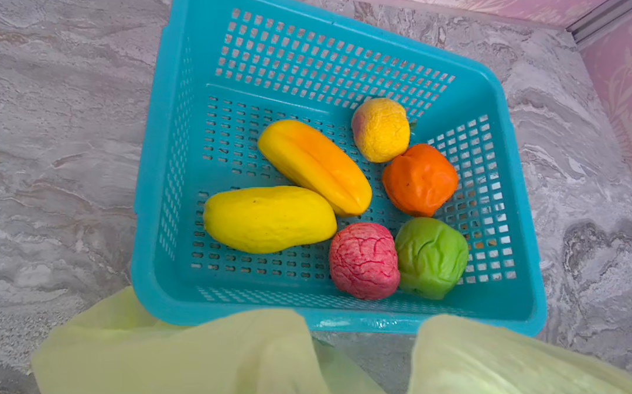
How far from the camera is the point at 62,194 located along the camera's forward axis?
320 mm

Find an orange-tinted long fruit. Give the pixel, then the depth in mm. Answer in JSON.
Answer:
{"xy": [314, 165], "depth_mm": 381}

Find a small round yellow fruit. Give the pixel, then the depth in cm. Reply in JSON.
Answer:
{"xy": [381, 130], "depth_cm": 41.7}

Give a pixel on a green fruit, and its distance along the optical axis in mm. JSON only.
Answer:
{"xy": [431, 258], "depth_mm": 392}

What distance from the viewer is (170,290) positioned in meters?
0.268

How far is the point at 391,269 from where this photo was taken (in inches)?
14.46

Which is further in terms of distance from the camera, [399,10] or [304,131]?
[399,10]

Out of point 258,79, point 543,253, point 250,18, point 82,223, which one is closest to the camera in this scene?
point 82,223

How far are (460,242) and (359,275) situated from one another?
4.29 inches

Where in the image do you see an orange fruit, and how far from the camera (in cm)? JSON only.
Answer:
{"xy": [419, 179], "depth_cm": 41.2}

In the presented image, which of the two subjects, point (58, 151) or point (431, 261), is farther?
point (431, 261)

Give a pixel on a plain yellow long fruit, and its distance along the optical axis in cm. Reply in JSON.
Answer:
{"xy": [270, 220], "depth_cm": 34.1}

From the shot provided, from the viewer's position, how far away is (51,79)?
1.116 feet

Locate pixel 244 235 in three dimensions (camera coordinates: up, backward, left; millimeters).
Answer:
(-30, -336, 62)

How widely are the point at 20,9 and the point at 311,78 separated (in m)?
0.286

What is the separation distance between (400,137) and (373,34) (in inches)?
4.07

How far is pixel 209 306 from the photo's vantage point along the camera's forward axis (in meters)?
0.251

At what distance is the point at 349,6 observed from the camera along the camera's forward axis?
532 millimetres

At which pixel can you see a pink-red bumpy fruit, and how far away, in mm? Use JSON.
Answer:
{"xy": [364, 261], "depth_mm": 363}

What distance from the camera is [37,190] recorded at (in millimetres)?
313

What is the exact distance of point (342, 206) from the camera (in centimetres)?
39.2

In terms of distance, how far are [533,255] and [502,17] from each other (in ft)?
1.514

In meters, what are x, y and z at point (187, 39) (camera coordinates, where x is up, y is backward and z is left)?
(0.122, -0.313, 0.107)
